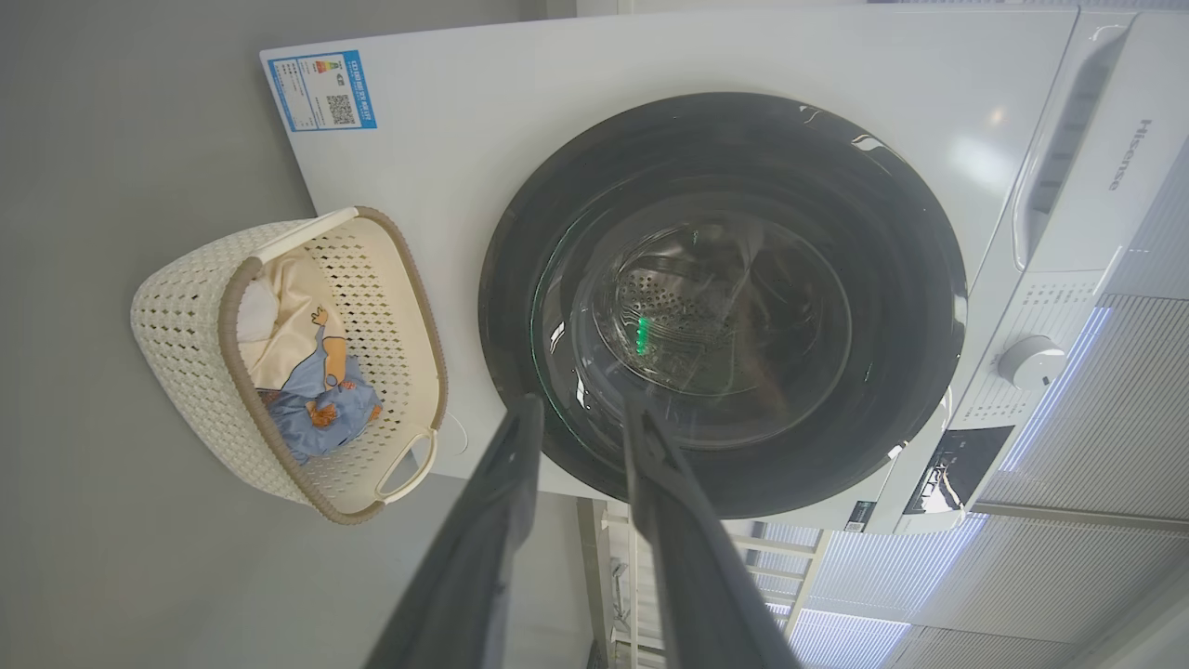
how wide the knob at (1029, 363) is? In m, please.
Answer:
Somewhere near 0.049 meters.
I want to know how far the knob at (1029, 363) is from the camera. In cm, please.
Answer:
I'd estimate 40.7 centimeters.
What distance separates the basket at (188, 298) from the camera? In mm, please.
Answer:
340 millimeters from the camera.
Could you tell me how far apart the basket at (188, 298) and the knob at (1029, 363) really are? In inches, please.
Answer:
About 27.9 inches apart.
